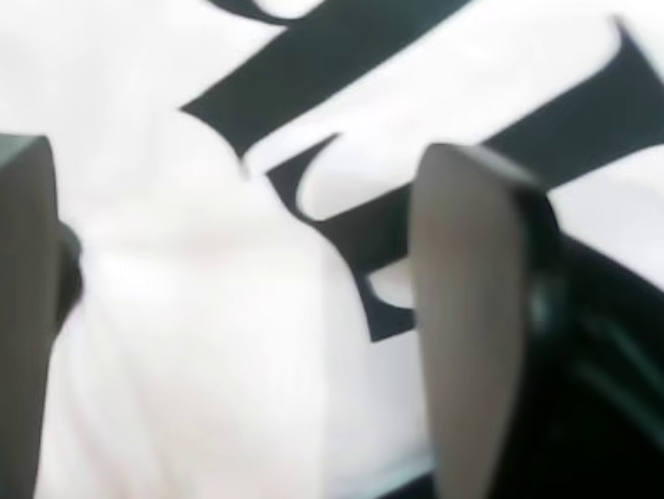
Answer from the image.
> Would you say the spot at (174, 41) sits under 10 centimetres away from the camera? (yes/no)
no
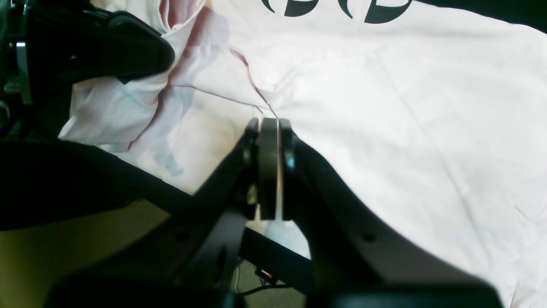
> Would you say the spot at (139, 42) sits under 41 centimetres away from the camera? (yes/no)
yes
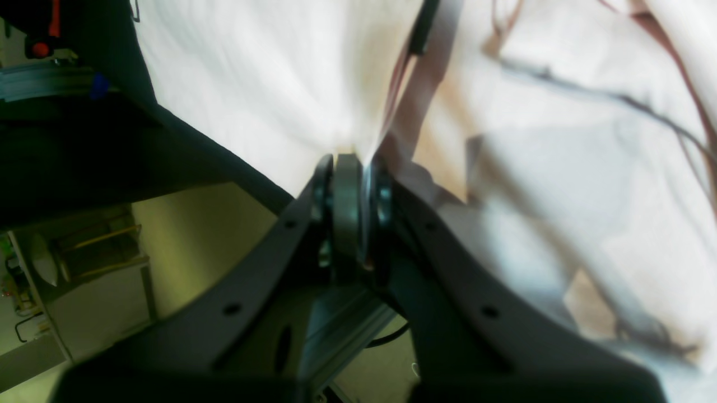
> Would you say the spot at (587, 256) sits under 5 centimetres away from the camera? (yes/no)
no
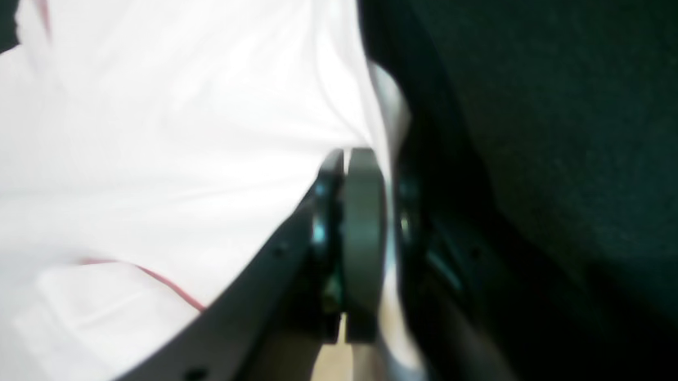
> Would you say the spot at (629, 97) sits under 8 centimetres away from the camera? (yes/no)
no
